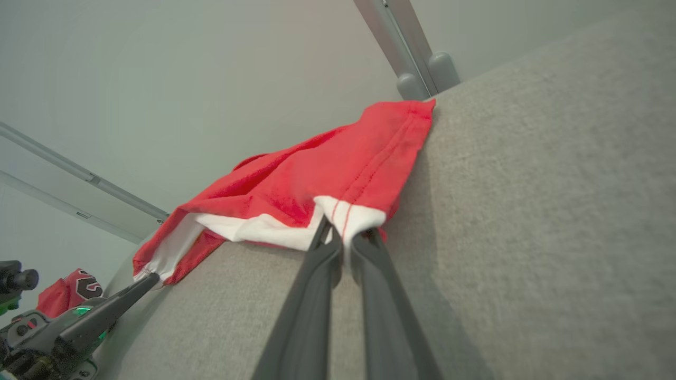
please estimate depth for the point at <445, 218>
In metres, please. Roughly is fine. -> 0.11
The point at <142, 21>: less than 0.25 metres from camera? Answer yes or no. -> no
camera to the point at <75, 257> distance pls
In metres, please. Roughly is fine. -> 0.71
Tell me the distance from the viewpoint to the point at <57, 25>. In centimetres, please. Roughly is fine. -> 43
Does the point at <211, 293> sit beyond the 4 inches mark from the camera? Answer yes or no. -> yes
